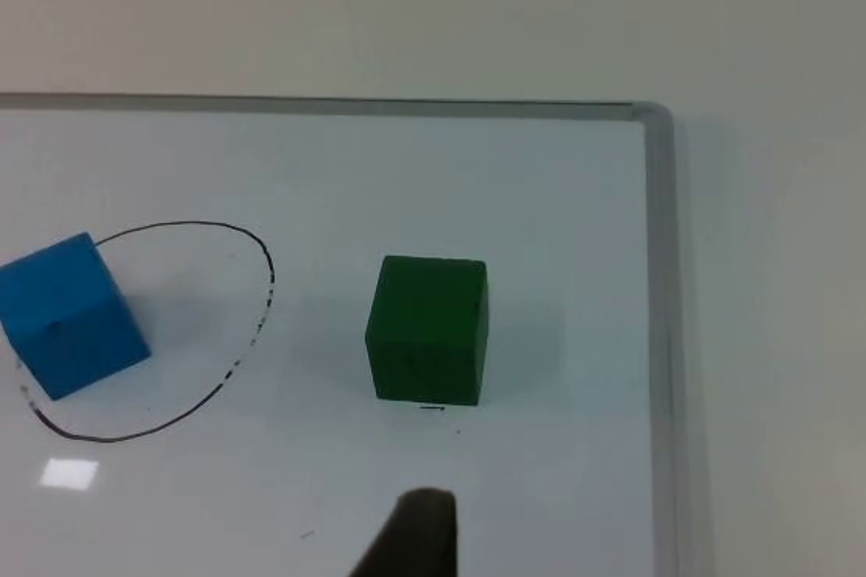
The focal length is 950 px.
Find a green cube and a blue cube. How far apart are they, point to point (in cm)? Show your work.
Green cube: at (429, 329), depth ≈ 41.2 cm
Blue cube: at (64, 312), depth ≈ 42.9 cm
Gap across the image ≈ 16.4 cm
Depth gap = 42.9 - 41.2 = 1.7 cm
Distance = √(gap across the image² + depth gap²) = √(16.4² + 1.7²) = 16.5 cm
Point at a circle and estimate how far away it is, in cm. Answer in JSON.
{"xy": [234, 367], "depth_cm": 46.9}
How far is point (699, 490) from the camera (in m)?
0.414
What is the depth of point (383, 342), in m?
0.412
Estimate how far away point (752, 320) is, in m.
0.474
